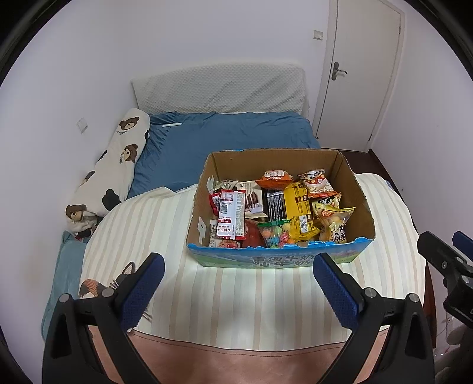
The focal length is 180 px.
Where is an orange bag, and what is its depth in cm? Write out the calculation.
Location: (273, 178)
Opposite edges: (255, 180), (293, 180)
Apparent size = 293 − 255 = 38 px
Actual size ≈ 8.4 cm
Distance from the camera = focal length × actual size ÷ apparent size = 180 × 8.4 ÷ 38 = 39.8 cm
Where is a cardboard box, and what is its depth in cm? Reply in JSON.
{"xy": [348, 189], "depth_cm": 33.3}
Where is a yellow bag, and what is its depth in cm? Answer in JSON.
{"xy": [300, 211], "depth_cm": 35.5}
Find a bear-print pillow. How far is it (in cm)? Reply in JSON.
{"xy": [115, 165], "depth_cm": 87.7}
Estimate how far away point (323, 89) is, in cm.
121.8
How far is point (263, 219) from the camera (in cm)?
37.2
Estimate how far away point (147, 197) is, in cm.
44.3
